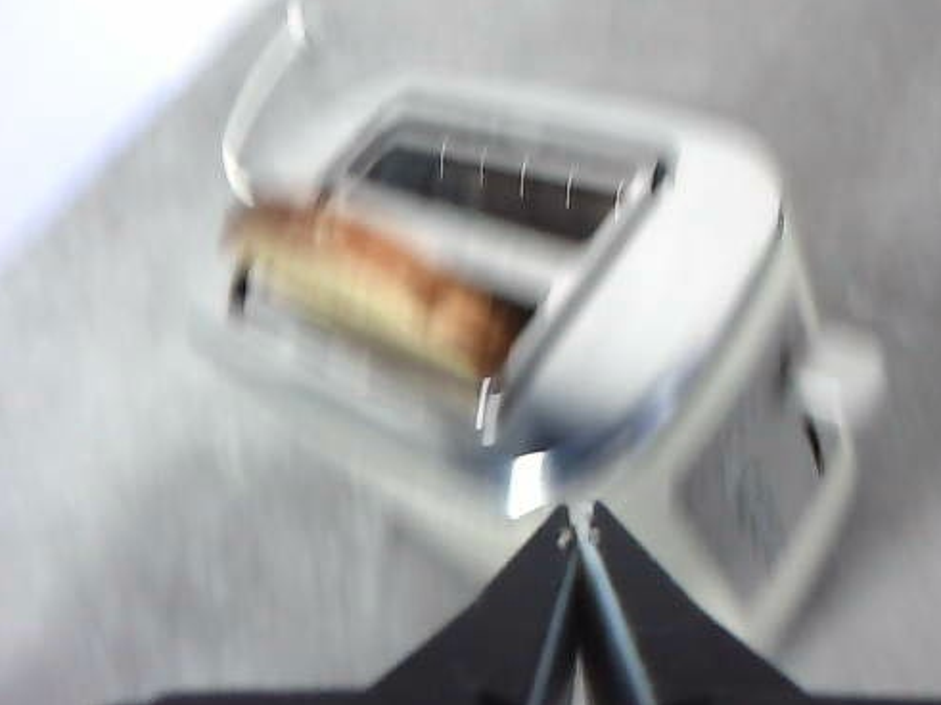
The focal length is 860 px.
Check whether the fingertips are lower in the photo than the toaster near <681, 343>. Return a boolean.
True.
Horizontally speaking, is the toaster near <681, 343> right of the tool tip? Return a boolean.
true
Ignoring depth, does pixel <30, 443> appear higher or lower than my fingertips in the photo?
Pixel <30, 443> is higher in the photo.
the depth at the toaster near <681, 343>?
Its depth is about 25.3 cm.
